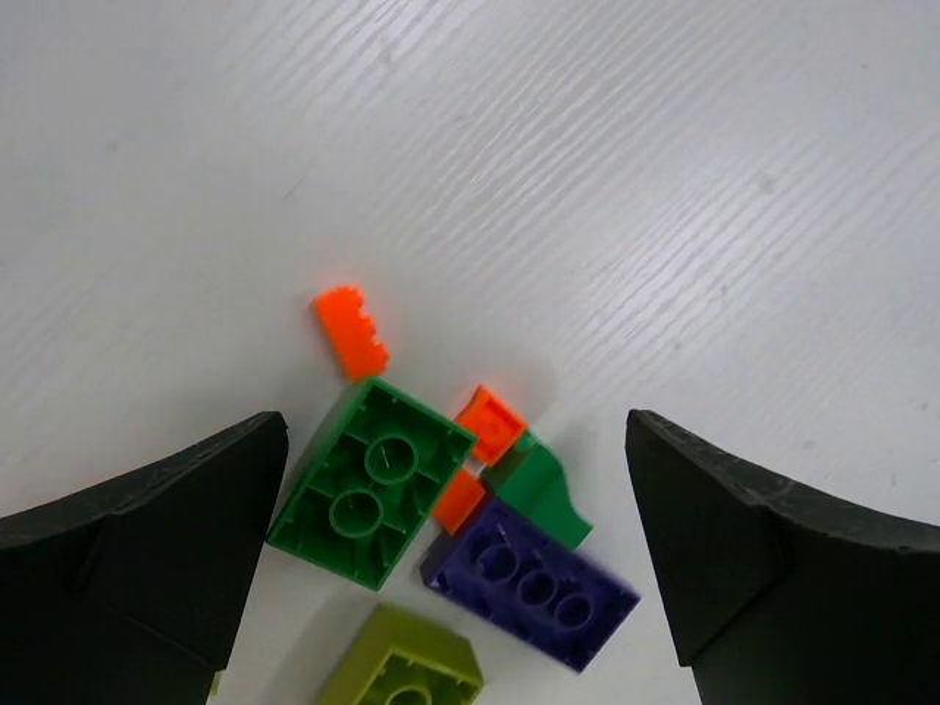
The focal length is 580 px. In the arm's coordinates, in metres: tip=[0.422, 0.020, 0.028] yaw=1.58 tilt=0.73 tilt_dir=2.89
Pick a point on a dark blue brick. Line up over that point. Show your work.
Dark blue brick: pixel (501, 569)
Spot straight below the gripper: (451, 423)
Error right in the picture: about 0.015 m
Error up in the picture: about -0.047 m
Picture right, in the arm's axes = (cos(yaw), sin(yaw)) = (cos(1.58), sin(1.58)) = (-0.009, 1.000)
Picture up, in the arm's axes = (-sin(yaw), cos(yaw)) = (-1.000, -0.009)
Move = error right * picture right + error up * picture up = 0.015 * (-0.009, 1.000) + (-0.047) * (-1.000, -0.009) = (0.047, 0.015) m
New position = tip + move = (0.422, 0.020) + (0.047, 0.015) = (0.469, 0.035) m
Length of the move = sqrt(0.047^2 + 0.015^2) = 0.049 m
Lined up already (within 0.02 m)? 0.049 >= 0.02, so no
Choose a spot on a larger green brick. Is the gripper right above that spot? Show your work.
Larger green brick: pixel (387, 454)
Spot straight below the gripper: (451, 423)
Error right in the picture: about -0.017 m
Error up in the picture: about -0.007 m
Picture right, in the arm's axes = (cos(yaw), sin(yaw)) = (cos(1.58), sin(1.58)) = (-0.009, 1.000)
Picture up, in the arm's axes = (-sin(yaw), cos(yaw)) = (-1.000, -0.009)
Move = error right * picture right + error up * picture up = -0.017 * (-0.009, 1.000) + (-0.007) * (-1.000, -0.009) = (0.007, -0.017) m
New position = tip + move = (0.422, 0.020) + (0.007, -0.017) = (0.429, 0.003) m
Length of the move = sqrt(0.007^2 + (-0.017)^2) = 0.018 m
Lined up (within 0.02 m)? 0.018 < 0.02, so yes
